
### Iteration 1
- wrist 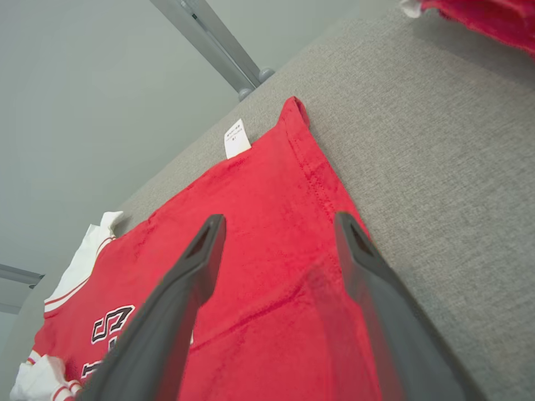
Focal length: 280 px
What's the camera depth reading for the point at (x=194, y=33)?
19.6 inches
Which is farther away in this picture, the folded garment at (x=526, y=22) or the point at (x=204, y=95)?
The point at (x=204, y=95)
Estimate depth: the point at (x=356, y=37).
10.0 inches
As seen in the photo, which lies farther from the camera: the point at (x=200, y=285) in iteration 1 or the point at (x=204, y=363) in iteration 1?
The point at (x=204, y=363) in iteration 1

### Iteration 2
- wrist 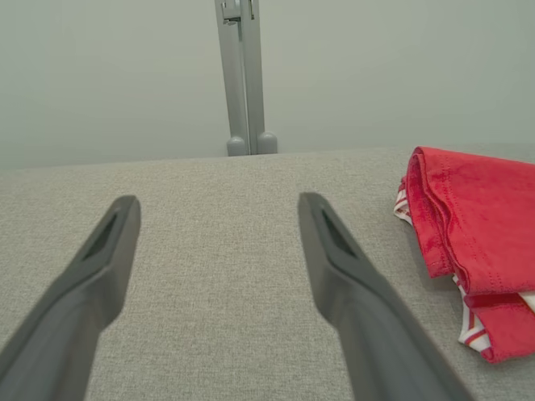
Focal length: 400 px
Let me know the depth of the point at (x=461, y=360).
10.9 inches
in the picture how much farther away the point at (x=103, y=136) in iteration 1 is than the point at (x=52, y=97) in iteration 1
3.3 inches
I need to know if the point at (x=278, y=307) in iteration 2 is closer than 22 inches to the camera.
Yep
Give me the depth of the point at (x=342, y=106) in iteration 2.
26.0 inches
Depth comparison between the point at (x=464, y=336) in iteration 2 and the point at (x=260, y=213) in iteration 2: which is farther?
The point at (x=260, y=213) in iteration 2
